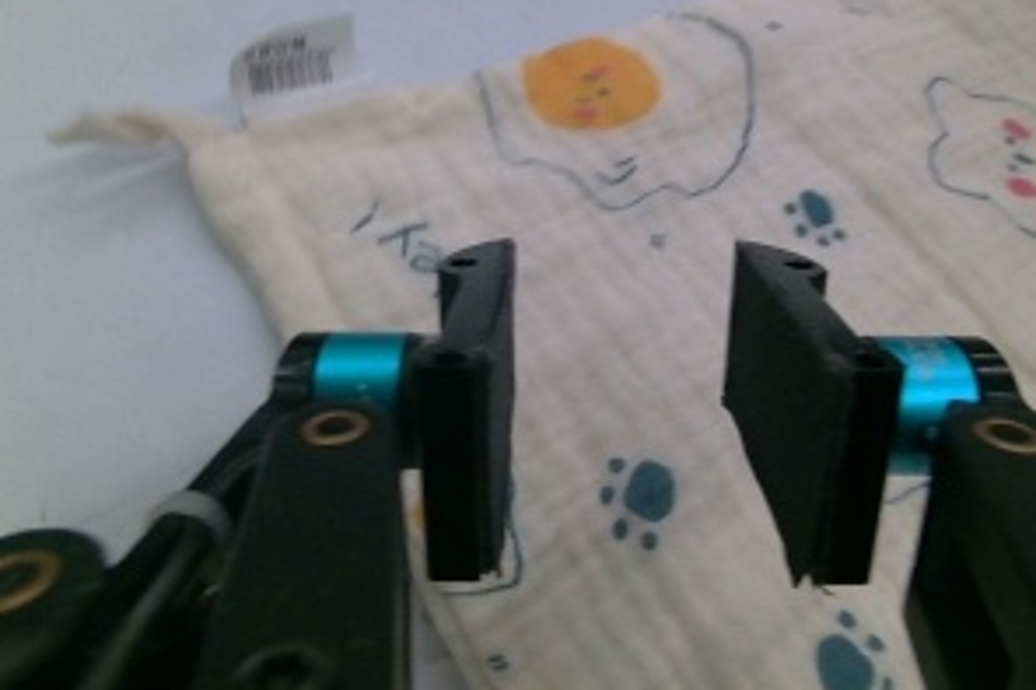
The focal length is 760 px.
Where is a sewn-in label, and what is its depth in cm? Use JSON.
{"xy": [292, 61], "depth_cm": 18.7}
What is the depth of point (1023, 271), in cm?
19.3
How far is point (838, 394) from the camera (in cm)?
7.3
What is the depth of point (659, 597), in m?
0.134
